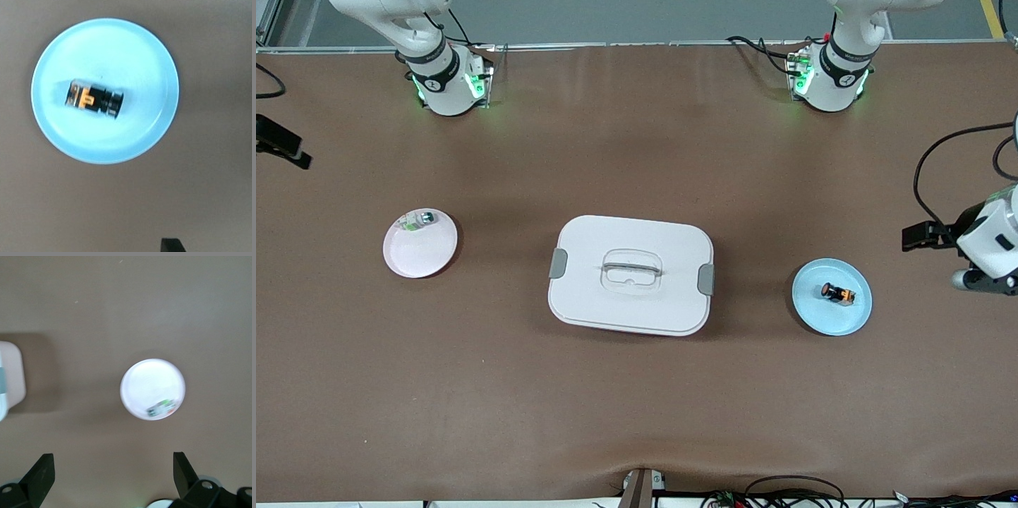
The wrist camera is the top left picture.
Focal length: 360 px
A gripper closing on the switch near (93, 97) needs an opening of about 2.8 centimetres.
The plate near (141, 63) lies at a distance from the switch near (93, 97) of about 7.9 centimetres.
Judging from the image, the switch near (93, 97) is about 6.5 centimetres long.
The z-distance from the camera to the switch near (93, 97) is 42.8 centimetres.
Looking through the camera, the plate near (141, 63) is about 45.0 centimetres away.
